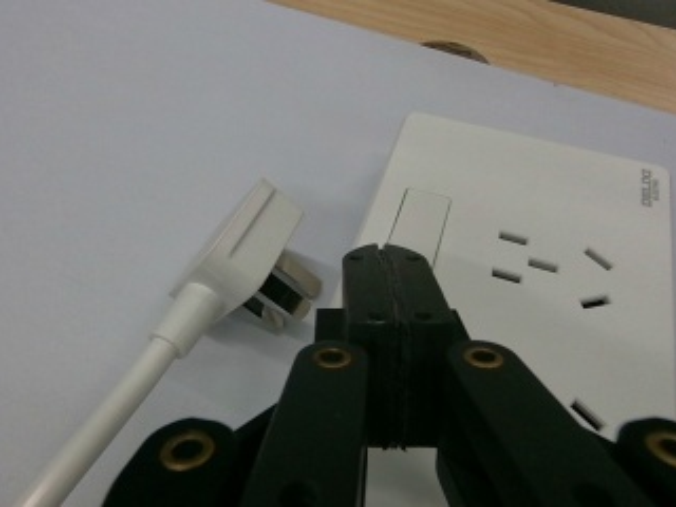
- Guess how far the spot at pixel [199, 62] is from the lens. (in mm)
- I'd say 211mm.
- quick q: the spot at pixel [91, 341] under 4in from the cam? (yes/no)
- no
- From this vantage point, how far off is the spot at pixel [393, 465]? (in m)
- Estimated at 0.09m.
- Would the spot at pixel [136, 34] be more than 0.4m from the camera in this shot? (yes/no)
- no
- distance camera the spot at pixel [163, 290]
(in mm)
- Estimated at 151mm.
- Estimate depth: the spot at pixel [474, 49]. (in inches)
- About 10in.
